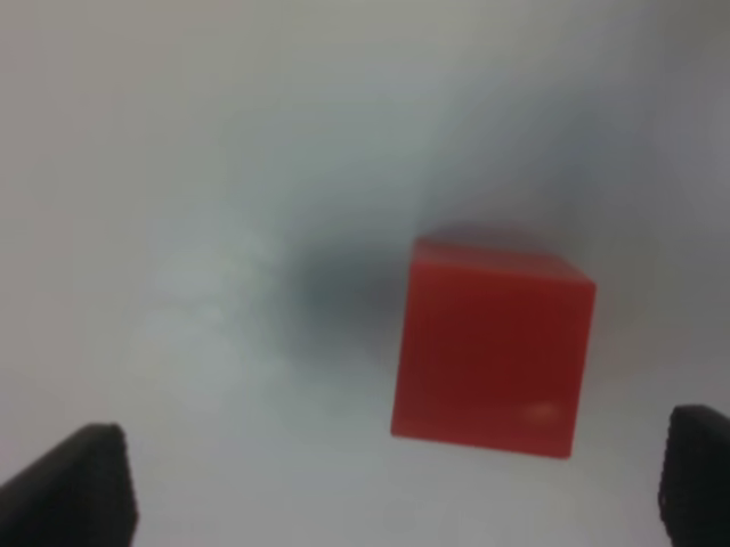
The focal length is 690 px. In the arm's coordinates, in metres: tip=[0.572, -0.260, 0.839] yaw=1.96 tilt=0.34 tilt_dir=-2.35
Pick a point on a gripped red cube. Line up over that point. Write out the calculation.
Gripped red cube: at (495, 333)
Spot straight below the gripper: (392, 405)
Gap right in the image: about 0.022 m
Gap up in the image: about 0.016 m
Image right, in the arm's axes = (cos(yaw), sin(yaw)) = (cos(1.96), sin(1.96)) = (-0.379, 0.925)
Image up, in the arm's axes = (-sin(yaw), cos(yaw)) = (-0.925, -0.379)
Move = gap right * image right + gap up * image up = 0.022 * (-0.379, 0.925) + 0.016 * (-0.925, -0.379) = (-0.023, 0.014) m
Goal = tip + move = (0.572, -0.260) + (-0.023, 0.014) = (0.549, -0.246) m
Length of the move = sqrt((-0.023)^2 + 0.014^2) = 0.027 m
Lined up to begin with (within 0.02 m)? 0.027 >= 0.02, so no
